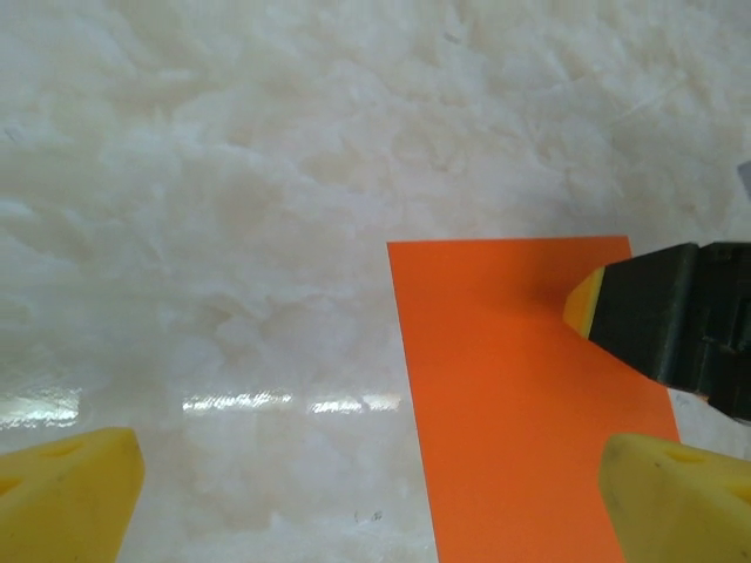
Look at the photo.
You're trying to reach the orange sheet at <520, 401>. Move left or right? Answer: That's right.
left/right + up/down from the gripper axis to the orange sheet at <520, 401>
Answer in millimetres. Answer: Go 79 millimetres to the right and 90 millimetres down.
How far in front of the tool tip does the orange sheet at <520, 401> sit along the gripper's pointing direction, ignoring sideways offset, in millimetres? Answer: Roughly 124 millimetres.
